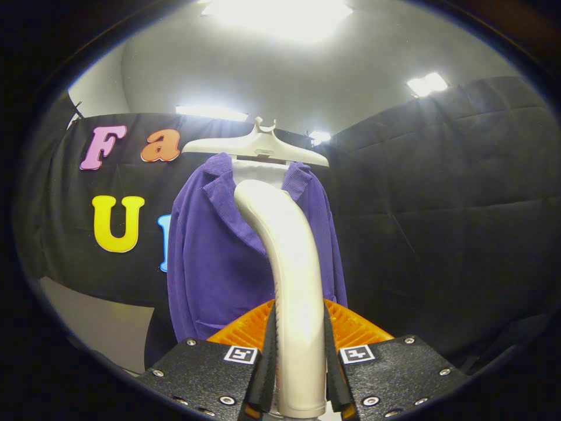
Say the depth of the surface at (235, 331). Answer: The picture puts the surface at (235, 331) at a depth of 0.084 meters.
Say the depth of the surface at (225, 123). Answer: The depth of the surface at (225, 123) is 1.051 meters.
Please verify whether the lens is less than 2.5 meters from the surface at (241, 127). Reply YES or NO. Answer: YES.
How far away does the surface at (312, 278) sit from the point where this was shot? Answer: The depth of the surface at (312, 278) is 0.114 meters.
